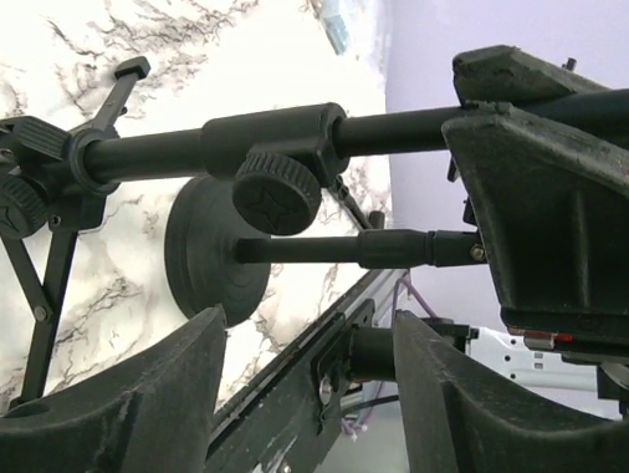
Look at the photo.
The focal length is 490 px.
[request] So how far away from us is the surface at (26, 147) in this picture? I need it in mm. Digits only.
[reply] 154
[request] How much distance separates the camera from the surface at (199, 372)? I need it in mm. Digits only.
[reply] 117
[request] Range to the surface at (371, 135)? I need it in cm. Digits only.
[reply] 12.5
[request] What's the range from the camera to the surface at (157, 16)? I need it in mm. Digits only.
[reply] 299
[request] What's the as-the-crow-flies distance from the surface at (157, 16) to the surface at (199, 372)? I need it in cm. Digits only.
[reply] 25.4
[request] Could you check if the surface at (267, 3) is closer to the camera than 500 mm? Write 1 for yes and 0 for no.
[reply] 1
